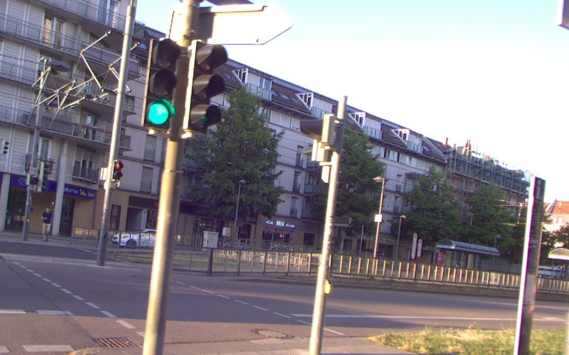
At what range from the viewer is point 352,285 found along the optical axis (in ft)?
67.4

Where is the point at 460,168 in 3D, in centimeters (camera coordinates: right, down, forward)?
(2594, -103, 7677)

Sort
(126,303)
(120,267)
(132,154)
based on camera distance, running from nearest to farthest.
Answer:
1. (126,303)
2. (120,267)
3. (132,154)

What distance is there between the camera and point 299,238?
54.1 m

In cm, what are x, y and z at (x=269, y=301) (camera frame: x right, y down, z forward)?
(-40, 309, 1218)

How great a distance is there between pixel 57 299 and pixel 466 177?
242 ft

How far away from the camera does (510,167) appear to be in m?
85.2

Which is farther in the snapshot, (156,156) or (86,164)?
(156,156)

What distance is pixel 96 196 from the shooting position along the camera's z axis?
126 feet

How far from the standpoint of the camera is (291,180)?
5362cm

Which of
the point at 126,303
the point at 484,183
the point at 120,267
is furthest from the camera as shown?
the point at 484,183

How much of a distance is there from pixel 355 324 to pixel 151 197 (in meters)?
34.2

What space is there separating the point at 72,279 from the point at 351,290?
38.5 feet

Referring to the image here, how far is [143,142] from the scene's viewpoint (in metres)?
41.6

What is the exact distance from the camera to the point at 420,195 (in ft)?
202

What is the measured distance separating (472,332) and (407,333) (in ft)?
8.48

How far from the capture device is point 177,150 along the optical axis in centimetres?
460

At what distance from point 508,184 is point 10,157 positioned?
76102 mm

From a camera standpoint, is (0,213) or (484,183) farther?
(484,183)

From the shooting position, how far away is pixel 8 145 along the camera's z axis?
30.4 m

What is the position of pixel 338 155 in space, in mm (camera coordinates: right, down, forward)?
(715, -278, 6813)

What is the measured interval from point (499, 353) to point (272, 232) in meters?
43.2

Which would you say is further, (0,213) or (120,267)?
(0,213)
